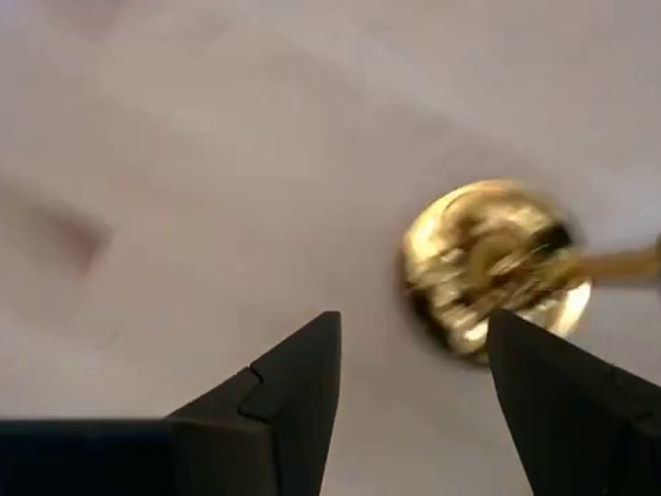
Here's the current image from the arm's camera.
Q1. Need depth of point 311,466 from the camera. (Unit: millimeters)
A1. Somewhere near 77 millimetres.

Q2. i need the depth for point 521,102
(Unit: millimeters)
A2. I'd say 150 millimetres.

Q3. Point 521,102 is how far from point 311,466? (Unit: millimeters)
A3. It's about 134 millimetres.

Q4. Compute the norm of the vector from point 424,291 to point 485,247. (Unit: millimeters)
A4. Best guess: 26 millimetres.

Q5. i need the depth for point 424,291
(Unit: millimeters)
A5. Close to 157 millimetres.

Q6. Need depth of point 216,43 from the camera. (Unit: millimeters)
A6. Maybe 162 millimetres.

